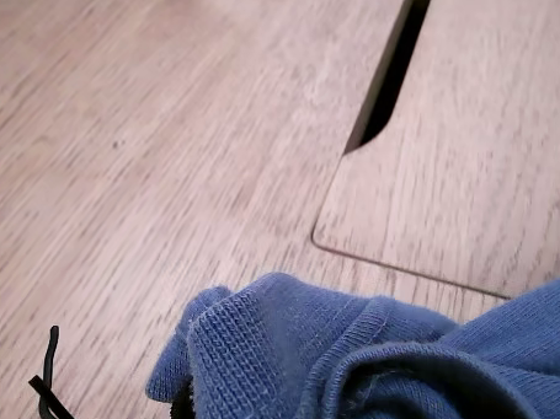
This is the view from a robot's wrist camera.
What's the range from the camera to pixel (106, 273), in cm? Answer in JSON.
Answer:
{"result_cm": 13.9}
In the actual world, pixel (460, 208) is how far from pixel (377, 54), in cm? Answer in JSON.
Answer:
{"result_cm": 8.9}
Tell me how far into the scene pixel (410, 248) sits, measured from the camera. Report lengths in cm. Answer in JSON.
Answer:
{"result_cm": 13.2}
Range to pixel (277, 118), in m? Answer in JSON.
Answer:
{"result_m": 0.175}
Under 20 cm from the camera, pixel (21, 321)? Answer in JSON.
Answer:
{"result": true}
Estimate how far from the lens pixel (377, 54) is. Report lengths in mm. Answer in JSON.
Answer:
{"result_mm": 193}
